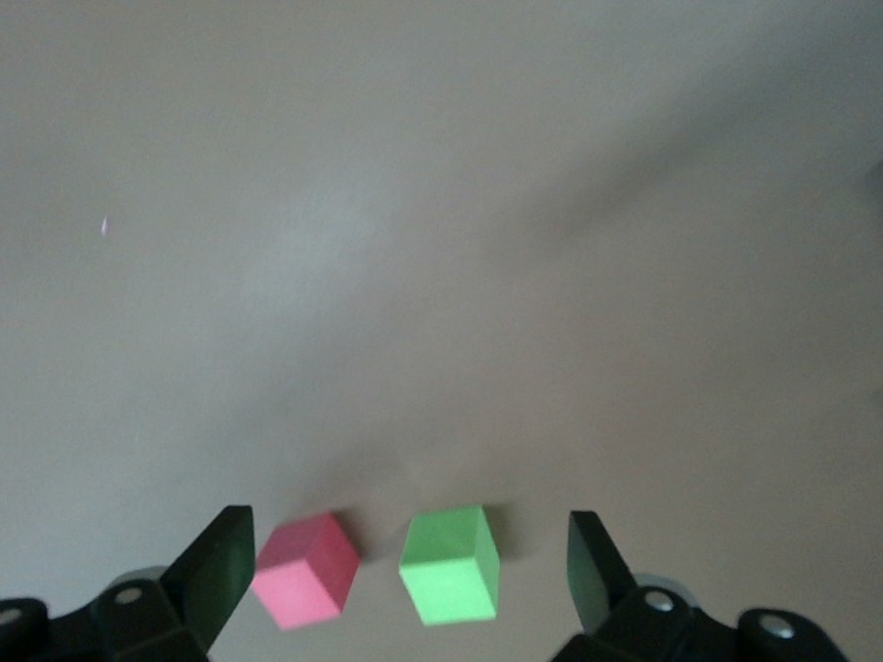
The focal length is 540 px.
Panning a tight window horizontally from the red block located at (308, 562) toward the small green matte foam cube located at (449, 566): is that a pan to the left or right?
right
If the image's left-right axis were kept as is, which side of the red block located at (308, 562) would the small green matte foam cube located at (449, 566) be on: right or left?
right
